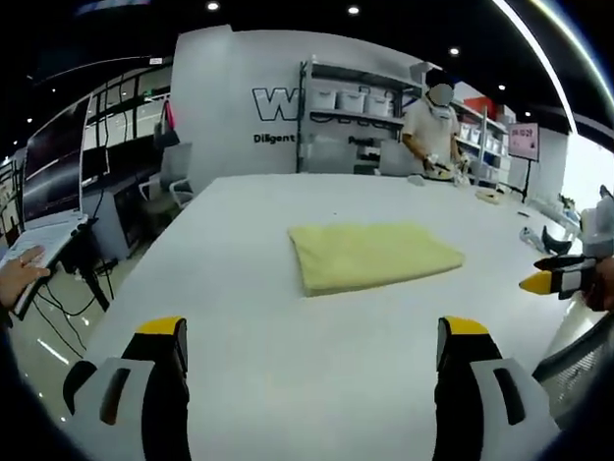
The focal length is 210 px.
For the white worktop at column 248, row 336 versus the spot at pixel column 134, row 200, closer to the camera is the white worktop at column 248, row 336.
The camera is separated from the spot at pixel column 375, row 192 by 827mm.
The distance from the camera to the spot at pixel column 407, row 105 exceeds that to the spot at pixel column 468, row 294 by 2214mm.
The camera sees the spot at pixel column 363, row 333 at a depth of 232mm.
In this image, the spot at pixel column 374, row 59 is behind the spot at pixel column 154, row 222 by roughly 341mm.
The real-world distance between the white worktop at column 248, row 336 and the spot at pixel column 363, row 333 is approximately 144mm.
